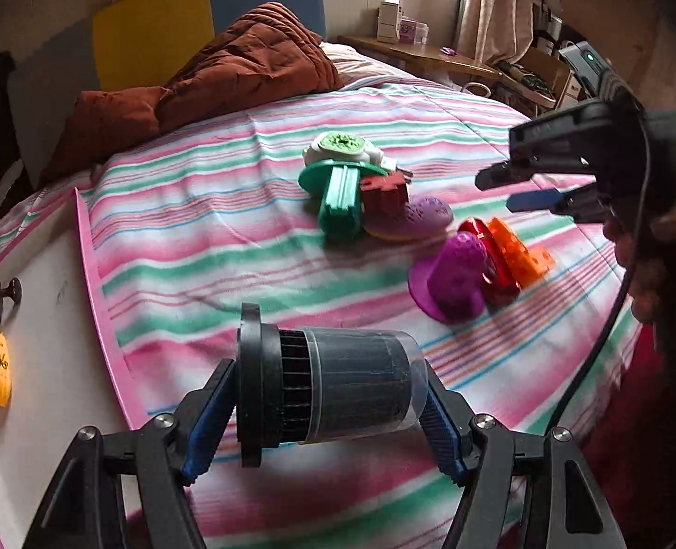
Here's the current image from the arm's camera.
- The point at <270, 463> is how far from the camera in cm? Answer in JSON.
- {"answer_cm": 11.2}
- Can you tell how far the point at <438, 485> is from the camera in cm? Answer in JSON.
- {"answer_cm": 10.9}
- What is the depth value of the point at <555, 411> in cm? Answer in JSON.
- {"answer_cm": 12.9}
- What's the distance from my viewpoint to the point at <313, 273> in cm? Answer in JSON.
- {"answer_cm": 18.7}
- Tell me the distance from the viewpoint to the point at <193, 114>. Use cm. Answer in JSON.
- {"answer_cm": 31.7}
